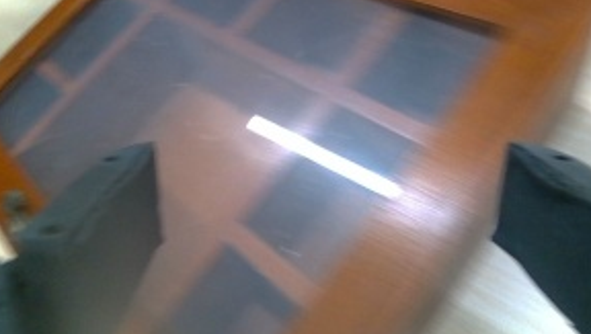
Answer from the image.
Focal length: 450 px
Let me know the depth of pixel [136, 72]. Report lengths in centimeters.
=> It's roughly 22.3 centimeters from the lens.
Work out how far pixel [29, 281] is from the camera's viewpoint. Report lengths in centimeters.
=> That's 6.4 centimeters.
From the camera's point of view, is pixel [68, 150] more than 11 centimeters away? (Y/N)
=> Y
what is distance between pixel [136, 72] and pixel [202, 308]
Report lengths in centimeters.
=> It comes to 13.0 centimeters.
